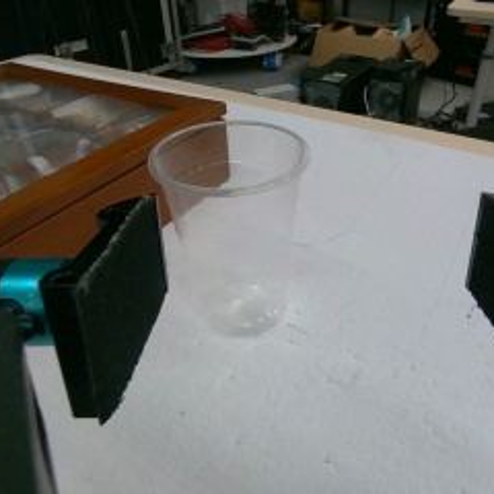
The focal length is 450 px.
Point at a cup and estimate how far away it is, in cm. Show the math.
Position in the image: (225, 165)
Endpoints: (228, 122), (228, 334)
Span in the image = 334 - 122 = 212 px
Physical span ≈ 10.7 cm
Distance from the camera = focal length · physical span / span in the image = 450 · 10.7 / 212 = 22.7 cm
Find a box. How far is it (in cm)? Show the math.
Position in the image: (359, 38)
Endpoints: (315, 42), (433, 42)
Span in the image = 433 - 315 = 118 px
Physical span ≈ 66.3 cm
Distance from the camera = focal length · physical span / span in the image = 450 · 66.3 / 118 = 252.8 cm
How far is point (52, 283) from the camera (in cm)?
7.2
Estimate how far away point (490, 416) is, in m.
0.196
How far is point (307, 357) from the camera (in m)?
0.223
